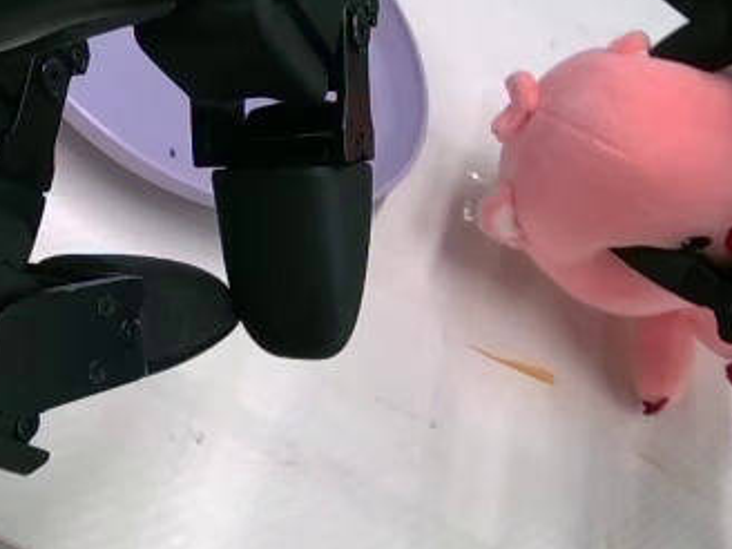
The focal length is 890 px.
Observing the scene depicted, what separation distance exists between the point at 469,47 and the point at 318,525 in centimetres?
30.7

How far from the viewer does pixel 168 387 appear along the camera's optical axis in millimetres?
295

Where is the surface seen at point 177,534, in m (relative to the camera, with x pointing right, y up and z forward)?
(-0.058, -0.080, 0.275)

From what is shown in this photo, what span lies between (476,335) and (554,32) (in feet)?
0.885

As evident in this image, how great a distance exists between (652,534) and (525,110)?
0.198 m

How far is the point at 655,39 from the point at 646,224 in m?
0.405

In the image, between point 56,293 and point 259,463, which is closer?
point 56,293

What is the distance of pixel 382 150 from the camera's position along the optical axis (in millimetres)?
375

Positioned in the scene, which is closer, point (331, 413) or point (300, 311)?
point (300, 311)

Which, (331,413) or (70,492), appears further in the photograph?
(331,413)

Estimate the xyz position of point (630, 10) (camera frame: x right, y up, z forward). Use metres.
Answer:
(0.196, 0.198, 0.675)

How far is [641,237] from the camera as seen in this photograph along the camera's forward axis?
324 millimetres

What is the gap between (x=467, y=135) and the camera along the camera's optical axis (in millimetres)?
471

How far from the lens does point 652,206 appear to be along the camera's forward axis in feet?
1.032

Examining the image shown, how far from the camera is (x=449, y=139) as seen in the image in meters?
0.459

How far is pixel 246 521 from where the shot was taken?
11.48 inches

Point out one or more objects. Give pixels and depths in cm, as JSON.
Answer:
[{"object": "doll", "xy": [646, 186], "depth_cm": 31.2}, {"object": "plate", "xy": [400, 88], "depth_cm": 39.3}]

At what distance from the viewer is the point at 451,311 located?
400mm
